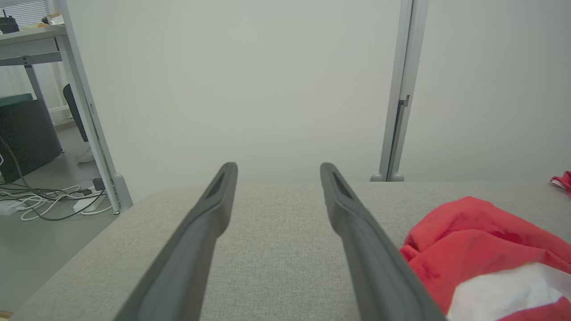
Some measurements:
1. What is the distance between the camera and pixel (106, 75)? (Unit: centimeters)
~69.2 cm
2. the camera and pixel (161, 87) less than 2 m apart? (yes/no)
yes
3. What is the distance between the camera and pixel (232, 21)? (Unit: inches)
~24.1 in
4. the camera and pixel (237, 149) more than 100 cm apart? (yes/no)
no
